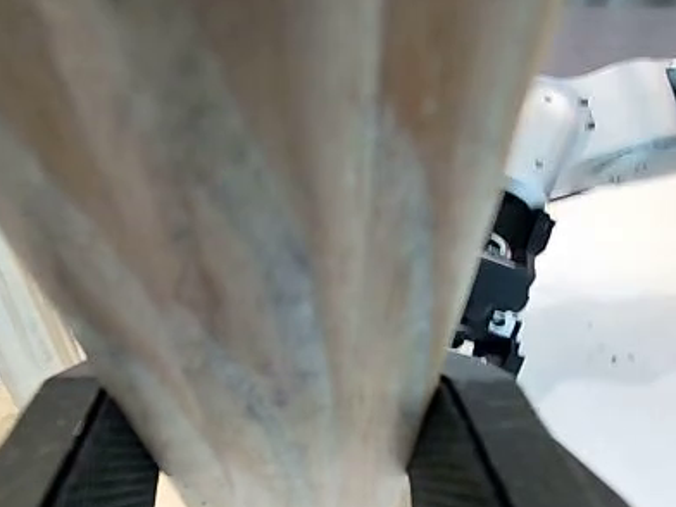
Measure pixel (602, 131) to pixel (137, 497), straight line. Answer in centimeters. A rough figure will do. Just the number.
30

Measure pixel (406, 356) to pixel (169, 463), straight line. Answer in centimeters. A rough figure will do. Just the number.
4

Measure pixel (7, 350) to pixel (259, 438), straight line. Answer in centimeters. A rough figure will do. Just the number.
20

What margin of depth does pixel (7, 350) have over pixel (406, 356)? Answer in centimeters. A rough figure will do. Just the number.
15

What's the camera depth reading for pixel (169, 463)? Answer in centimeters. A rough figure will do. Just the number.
7

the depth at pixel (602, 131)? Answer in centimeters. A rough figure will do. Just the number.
30

